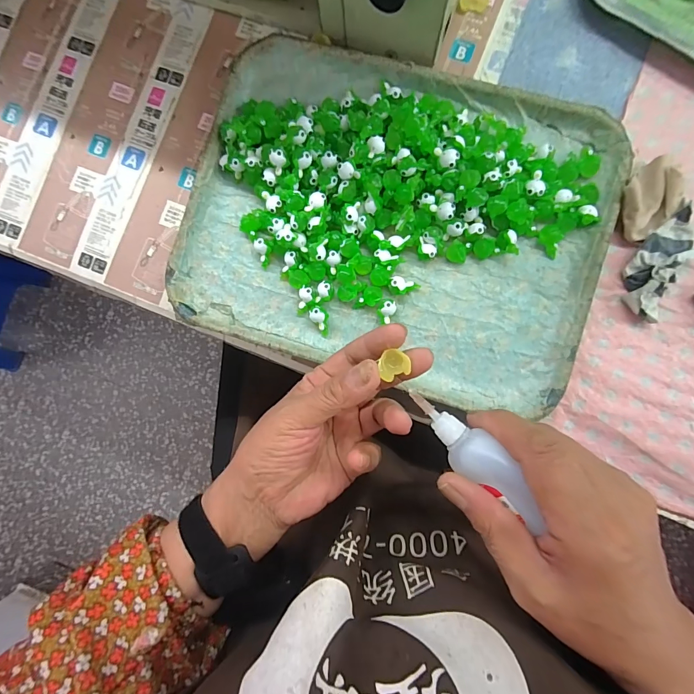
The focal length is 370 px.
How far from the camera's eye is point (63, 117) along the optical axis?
35.7cm

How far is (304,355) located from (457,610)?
0.201 metres

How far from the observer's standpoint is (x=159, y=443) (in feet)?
3.688

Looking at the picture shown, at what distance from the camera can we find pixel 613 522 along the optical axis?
0.172 meters

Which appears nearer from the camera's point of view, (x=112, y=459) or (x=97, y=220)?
(x=97, y=220)

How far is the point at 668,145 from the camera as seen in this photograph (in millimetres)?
316

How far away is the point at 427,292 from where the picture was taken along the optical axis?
0.321 meters

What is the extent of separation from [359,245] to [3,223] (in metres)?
0.351

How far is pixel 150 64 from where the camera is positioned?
351 mm

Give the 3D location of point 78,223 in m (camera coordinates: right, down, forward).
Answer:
(-0.257, -0.119, 0.351)

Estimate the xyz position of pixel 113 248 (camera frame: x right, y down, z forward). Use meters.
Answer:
(-0.222, -0.094, 0.350)

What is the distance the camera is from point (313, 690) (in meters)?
0.175

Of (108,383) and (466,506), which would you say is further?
(108,383)

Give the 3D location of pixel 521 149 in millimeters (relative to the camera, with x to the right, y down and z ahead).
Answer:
(143, -163, 308)

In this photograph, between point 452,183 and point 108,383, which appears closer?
point 452,183

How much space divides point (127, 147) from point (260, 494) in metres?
0.342

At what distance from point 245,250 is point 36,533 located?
4.521ft

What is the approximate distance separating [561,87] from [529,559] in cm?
36.8

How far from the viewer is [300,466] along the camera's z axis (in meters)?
0.242

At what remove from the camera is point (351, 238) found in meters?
0.308

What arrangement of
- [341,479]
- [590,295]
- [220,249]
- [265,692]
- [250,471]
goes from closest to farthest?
[265,692] < [250,471] < [341,479] < [590,295] < [220,249]

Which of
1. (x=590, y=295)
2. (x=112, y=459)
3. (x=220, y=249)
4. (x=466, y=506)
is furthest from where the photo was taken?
(x=112, y=459)

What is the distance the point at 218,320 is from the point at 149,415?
3.182 feet
